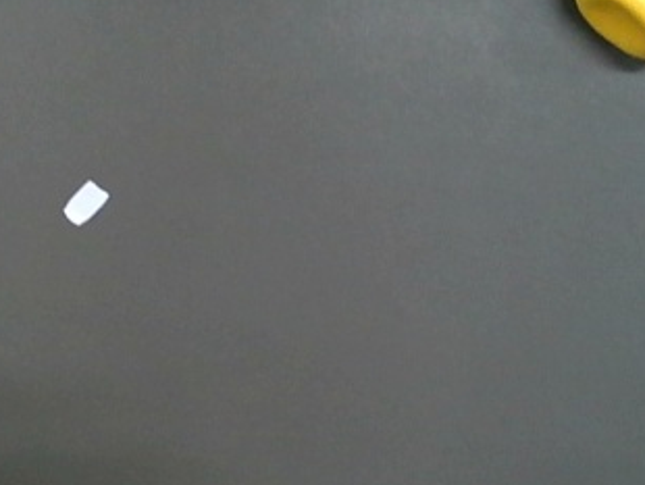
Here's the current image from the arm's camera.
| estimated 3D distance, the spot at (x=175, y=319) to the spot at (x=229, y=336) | 39mm. |
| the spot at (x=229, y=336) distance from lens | 550mm. |
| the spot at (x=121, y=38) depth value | 522mm. |
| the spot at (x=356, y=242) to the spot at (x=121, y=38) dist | 208mm. |
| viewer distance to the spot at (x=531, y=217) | 566mm. |
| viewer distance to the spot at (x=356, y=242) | 554mm. |
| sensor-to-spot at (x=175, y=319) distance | 545mm. |
